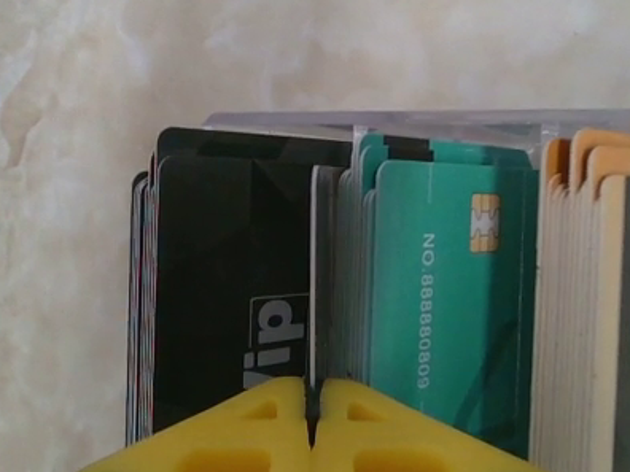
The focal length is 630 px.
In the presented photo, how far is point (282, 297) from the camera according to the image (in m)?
0.114

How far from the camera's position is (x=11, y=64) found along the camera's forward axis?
27.5 centimetres

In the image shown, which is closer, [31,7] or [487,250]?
[487,250]

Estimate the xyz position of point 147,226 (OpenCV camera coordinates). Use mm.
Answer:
(-30, -2, 111)

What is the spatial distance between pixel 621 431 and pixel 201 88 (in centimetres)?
16.6

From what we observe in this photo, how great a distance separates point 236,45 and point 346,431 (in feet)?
0.515

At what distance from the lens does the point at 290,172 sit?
115 mm

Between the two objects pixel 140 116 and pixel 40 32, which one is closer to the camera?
pixel 140 116

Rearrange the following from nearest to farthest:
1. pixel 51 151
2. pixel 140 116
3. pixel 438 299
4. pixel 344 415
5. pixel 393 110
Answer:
pixel 344 415
pixel 438 299
pixel 393 110
pixel 140 116
pixel 51 151

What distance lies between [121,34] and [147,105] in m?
0.032

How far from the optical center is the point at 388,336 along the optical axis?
10.1 cm

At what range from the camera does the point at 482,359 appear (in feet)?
0.352

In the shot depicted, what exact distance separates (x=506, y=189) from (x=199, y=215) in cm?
5.4

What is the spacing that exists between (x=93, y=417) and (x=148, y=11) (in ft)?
0.524

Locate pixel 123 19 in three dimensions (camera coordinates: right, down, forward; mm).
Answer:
(-74, -83, 234)

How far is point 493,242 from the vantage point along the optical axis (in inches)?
4.24

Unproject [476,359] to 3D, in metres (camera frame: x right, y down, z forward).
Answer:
(0.027, 0.021, 0.107)

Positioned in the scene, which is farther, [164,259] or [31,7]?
[31,7]

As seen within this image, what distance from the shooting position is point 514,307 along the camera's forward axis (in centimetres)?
10.9

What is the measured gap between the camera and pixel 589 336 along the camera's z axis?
0.095 m

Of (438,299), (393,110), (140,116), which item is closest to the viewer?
(438,299)

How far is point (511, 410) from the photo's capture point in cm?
10.9

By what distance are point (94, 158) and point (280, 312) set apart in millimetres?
161
